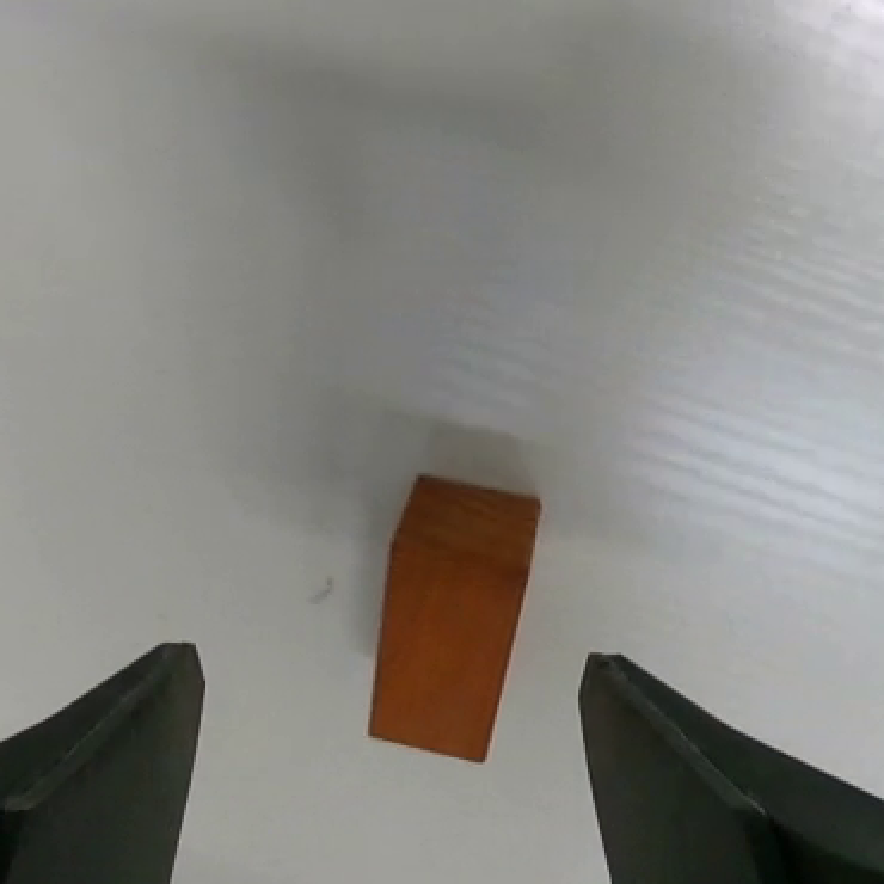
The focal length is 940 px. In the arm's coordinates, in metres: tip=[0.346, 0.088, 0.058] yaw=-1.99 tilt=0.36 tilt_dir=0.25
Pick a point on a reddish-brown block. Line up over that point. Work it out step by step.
Reddish-brown block: at (464, 541)
Going straight down, the gripper lands at: (462, 447)
Error right in the image ~ 0.004 m
Error up in the image ~ -0.010 m
Image right, in the arm's axes = (cos(yaw), sin(yaw)) = (cos(-1.99), sin(-1.99)) = (-0.407, -0.913)
Image up, in the arm's axes = (-sin(yaw), cos(yaw)) = (0.913, -0.407)
Move = error right * image right + error up * image up = 0.004 * (-0.407, -0.913) + (-0.010) * (0.913, -0.407) = (-0.011, 0.000) m
New position = tip + move = (0.346, 0.088) + (-0.011, 0.000) = (0.335, 0.088) m
Length of the move = sqrt((-0.011)**2 + 0.000**2) = 0.011 m
Lined up to begin with (within 0.02 m)? 0.011 < 0.02, so yes
